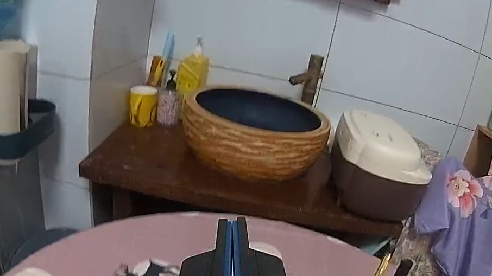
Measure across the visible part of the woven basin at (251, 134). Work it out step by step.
Real span ≈ 33.3 cm
Edges: (183, 117), (321, 152)
Apparent span = √((321 − 183)² + (152 − 117)²) = 142 px
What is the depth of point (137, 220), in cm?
57.8
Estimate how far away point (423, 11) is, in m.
0.932
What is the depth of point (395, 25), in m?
0.964
